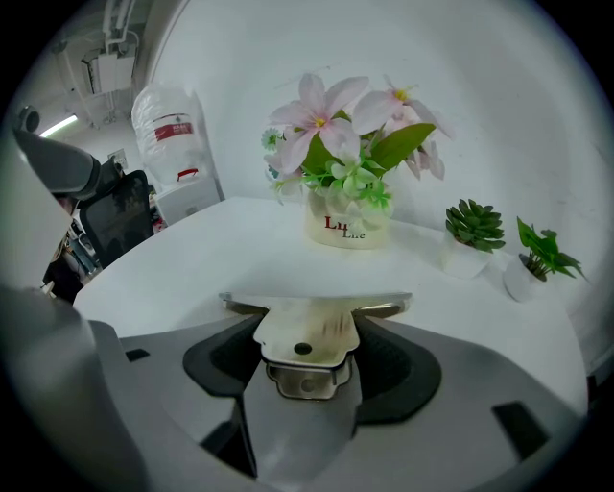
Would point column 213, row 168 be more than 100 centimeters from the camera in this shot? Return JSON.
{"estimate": false}
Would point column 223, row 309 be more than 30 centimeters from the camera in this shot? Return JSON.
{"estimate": false}
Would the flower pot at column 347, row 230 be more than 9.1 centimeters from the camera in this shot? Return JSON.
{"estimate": true}
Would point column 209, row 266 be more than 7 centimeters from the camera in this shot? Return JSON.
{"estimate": true}
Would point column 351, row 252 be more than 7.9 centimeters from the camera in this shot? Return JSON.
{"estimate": true}
